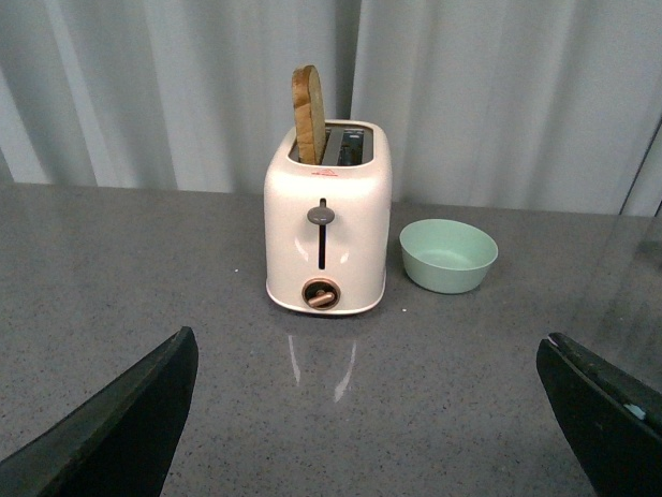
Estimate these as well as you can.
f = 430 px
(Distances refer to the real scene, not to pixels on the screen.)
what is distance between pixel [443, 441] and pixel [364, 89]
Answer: approximately 18.6 in
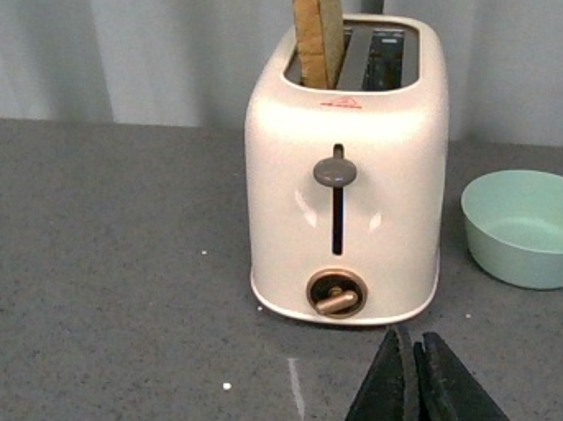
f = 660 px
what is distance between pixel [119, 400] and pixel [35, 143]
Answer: approximately 16.1 in
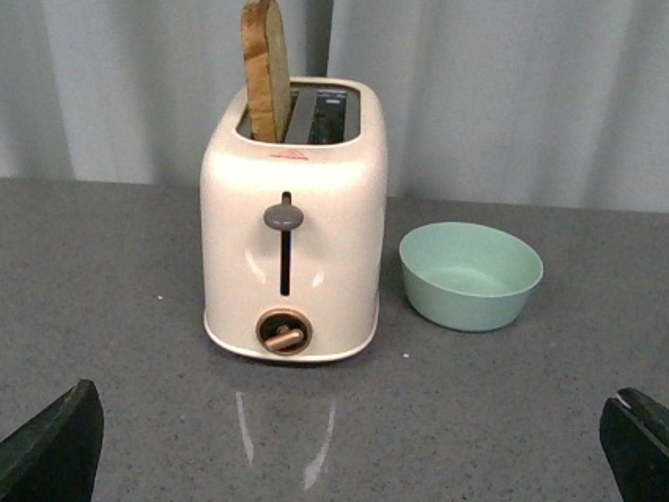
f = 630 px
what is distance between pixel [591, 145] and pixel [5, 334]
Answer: approximately 24.0 in
